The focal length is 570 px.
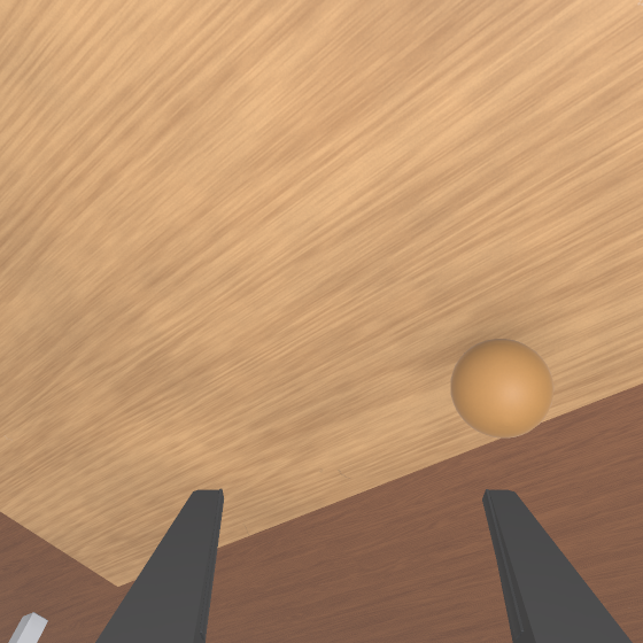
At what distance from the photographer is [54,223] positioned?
25.3cm

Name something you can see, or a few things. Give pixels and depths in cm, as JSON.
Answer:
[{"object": "ball", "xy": [502, 388], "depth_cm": 22.6}]

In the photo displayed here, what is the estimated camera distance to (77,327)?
0.948 feet

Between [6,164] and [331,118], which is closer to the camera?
[331,118]

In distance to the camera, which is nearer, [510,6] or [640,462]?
[510,6]

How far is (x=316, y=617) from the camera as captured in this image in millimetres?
2224

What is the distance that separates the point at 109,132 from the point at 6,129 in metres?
0.044

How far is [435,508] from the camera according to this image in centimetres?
172.7

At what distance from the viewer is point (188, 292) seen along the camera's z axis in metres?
0.266

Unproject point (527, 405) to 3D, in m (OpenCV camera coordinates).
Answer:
(0.082, 0.034, 0.226)

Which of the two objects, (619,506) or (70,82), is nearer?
(70,82)

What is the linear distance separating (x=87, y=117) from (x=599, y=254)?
21.0 centimetres

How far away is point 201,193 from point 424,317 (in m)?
0.111

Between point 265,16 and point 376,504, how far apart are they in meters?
1.712

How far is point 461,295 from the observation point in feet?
0.811

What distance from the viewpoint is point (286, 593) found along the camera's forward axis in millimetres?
2146

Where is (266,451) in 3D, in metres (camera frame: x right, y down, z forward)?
(-0.031, 0.075, 0.326)

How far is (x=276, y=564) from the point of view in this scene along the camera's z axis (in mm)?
2037
